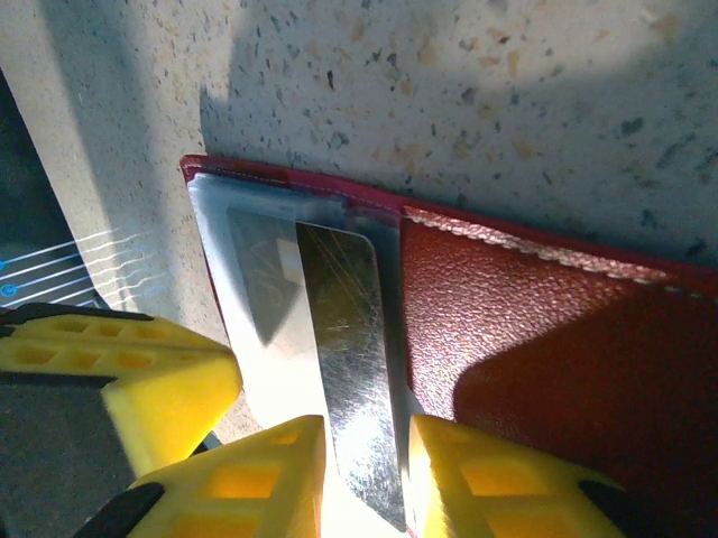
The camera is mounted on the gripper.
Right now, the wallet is 0.048 m from the gripper tips.
